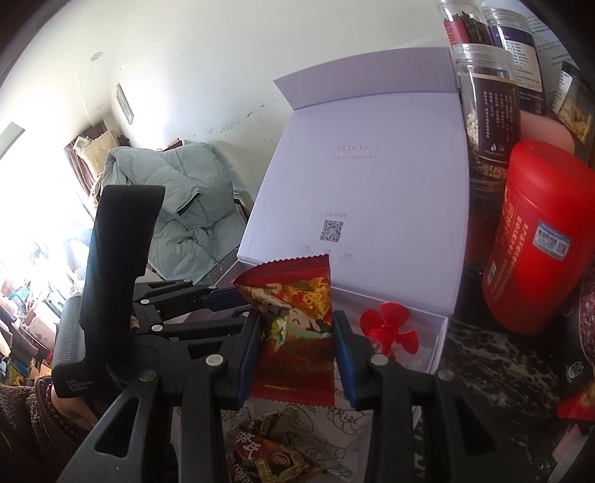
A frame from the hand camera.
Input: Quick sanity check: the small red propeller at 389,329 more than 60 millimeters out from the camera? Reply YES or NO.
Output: YES.
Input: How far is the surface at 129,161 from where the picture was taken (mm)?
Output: 611 millimeters.
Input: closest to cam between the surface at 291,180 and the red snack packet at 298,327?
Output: The red snack packet at 298,327.
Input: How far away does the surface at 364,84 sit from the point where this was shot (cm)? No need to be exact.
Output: 20 centimeters.
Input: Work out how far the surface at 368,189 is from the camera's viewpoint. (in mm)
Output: 184 millimeters.
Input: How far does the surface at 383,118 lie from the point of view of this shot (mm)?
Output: 192 millimeters.
